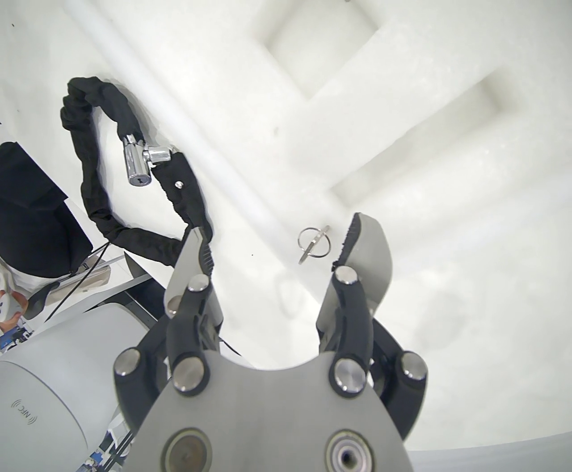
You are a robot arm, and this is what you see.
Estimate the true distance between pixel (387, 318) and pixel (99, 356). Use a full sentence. distance from pixel (387, 318) to pixel (99, 356) is roughly 457 millimeters
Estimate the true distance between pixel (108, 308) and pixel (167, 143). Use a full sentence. distance from pixel (108, 308) to pixel (167, 143) is roughly 406 millimeters
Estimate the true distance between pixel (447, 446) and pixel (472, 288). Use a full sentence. distance from pixel (447, 446) to pixel (472, 288) is roughly 283 millimeters
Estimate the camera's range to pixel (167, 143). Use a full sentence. In camera coordinates, pixel (167, 143) has a depth of 203 millimeters.
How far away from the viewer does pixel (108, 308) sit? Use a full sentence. Judging by eye, pixel (108, 308) is 430 millimeters from the camera.
